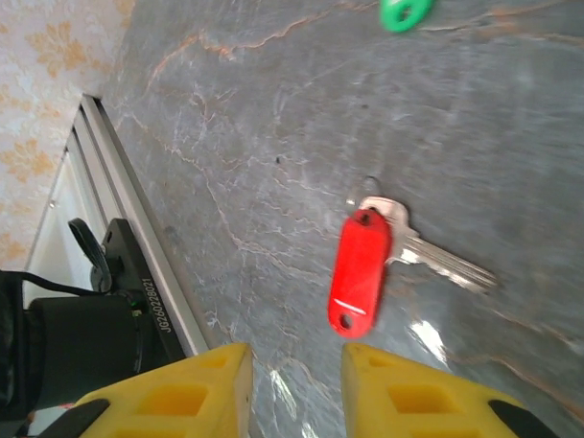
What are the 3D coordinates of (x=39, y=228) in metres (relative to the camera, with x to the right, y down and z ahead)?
(-0.335, 0.013, 0.497)

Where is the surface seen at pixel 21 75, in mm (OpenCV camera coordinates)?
(-285, -151, 395)

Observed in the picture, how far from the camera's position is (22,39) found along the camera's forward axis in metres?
0.377

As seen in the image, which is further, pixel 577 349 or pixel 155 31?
pixel 155 31

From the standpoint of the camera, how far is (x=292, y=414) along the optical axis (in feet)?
0.522

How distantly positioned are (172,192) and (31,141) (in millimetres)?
294

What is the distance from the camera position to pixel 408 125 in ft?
0.445

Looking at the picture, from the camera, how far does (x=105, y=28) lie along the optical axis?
1.333ft

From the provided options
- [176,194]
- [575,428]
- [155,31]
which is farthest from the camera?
[155,31]

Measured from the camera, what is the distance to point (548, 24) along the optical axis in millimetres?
107

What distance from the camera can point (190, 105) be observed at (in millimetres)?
252

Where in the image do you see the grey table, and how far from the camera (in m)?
(523,136), 0.109 m

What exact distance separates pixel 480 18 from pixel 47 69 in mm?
440

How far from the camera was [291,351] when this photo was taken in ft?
0.537

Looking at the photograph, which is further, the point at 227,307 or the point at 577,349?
the point at 227,307

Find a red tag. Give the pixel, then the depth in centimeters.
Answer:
(360, 270), 14.0 centimeters

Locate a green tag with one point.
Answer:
(408, 10)

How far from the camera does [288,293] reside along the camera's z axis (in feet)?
0.554

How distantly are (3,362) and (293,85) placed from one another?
0.617 ft

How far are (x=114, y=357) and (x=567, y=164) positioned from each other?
0.232 metres
